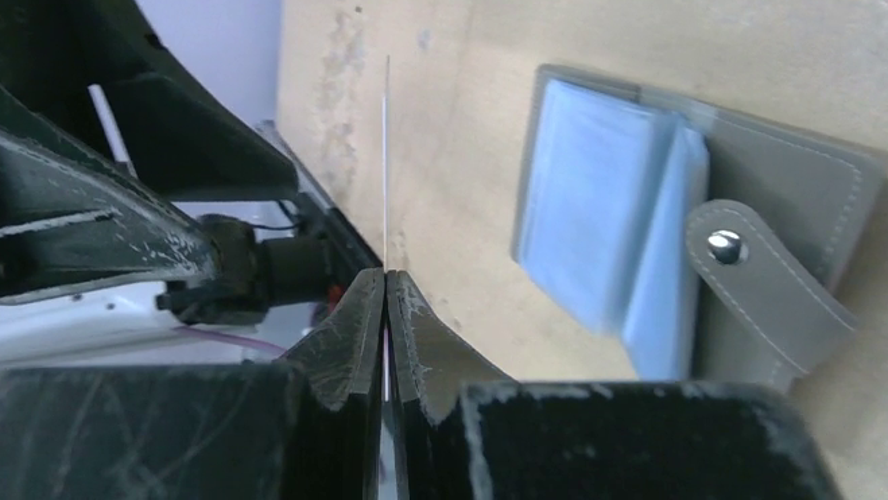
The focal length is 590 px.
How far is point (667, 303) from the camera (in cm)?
21.3
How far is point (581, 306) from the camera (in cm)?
25.1
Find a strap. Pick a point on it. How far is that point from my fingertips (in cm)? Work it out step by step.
Where the fingertips would meet: at (387, 288), depth ≈ 14.8 cm
Strap: at (775, 297), depth ≈ 15.1 cm
Ahead = object depth − fingertip depth = 15.1 − 14.8 = 0.3 cm
Right of the fingertips ≈ 10.1 cm
Down from the fingertips ≈ 0.3 cm
Straight-line distance = √(ahead² + right² + down²) = √(0.3² + 10.1² + 0.3²) = 10.1 cm
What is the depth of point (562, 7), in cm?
27.3
